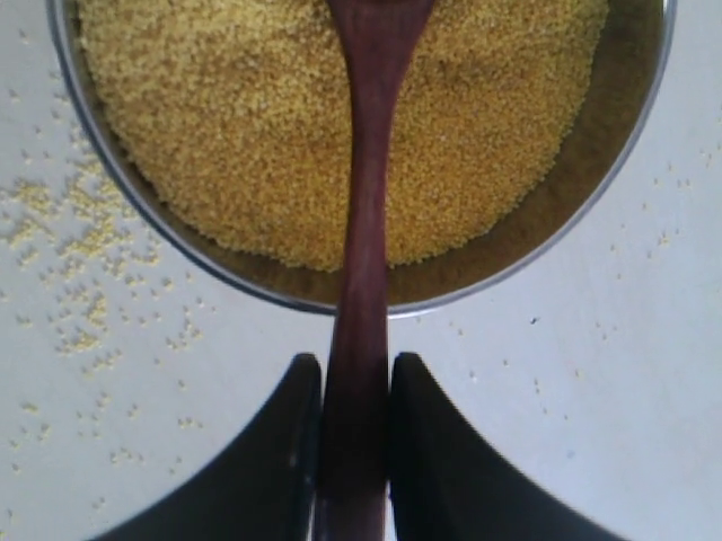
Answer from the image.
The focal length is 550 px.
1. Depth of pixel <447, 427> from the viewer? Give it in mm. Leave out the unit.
87
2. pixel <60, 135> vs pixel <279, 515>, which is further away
pixel <60, 135>
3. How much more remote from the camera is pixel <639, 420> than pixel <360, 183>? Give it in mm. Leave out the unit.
160
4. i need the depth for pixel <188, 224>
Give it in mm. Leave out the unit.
133
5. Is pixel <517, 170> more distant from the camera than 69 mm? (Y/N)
Y.
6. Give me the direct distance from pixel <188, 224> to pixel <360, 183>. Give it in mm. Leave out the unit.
48
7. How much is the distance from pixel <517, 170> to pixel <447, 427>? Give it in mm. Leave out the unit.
96
